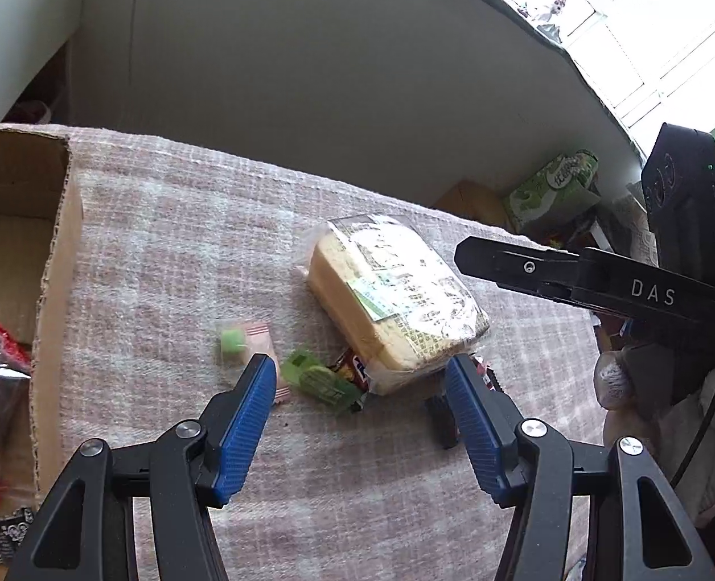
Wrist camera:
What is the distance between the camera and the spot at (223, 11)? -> 38.2 centimeters
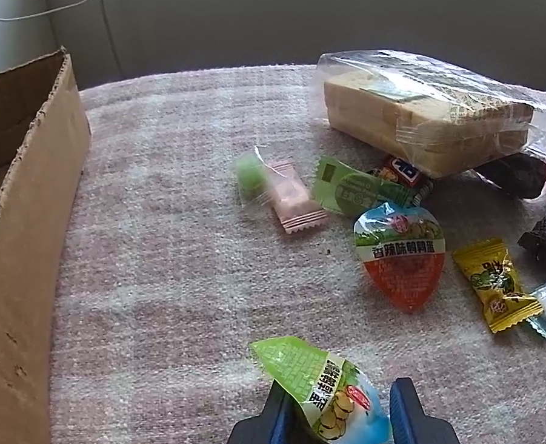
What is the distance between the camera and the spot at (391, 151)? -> 17.3 centimeters
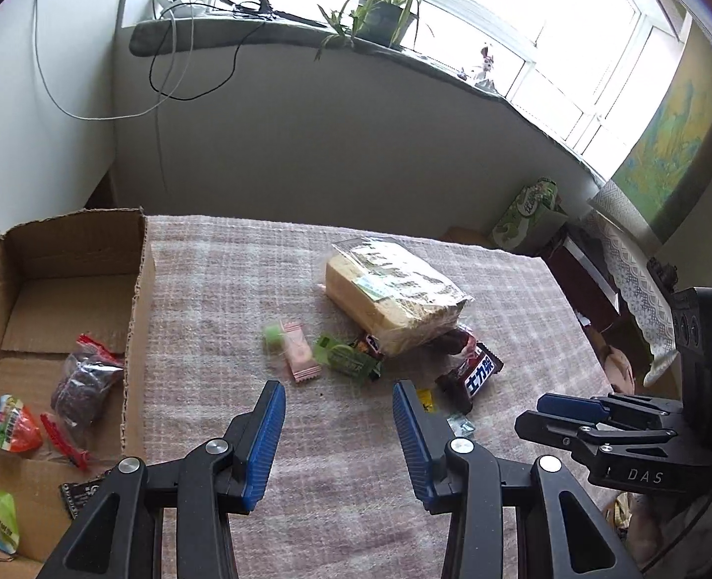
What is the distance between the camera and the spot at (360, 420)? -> 20.7 centimeters
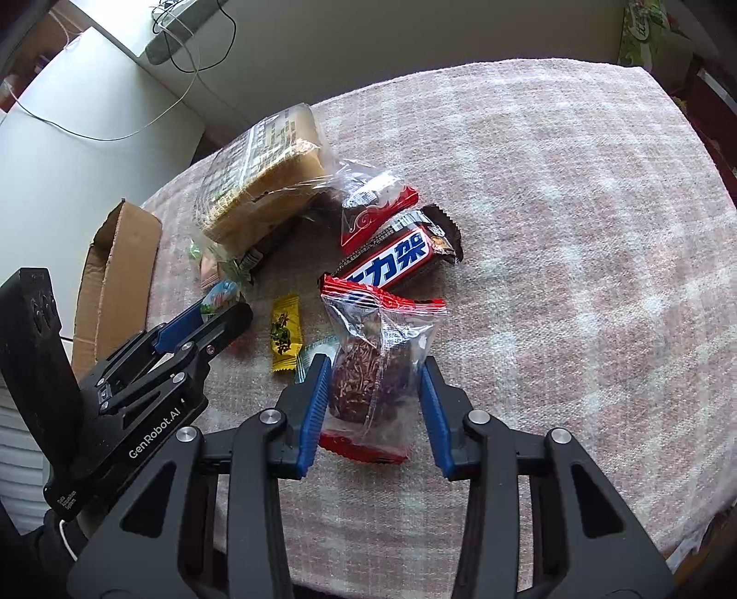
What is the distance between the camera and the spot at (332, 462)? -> 13.5 centimeters
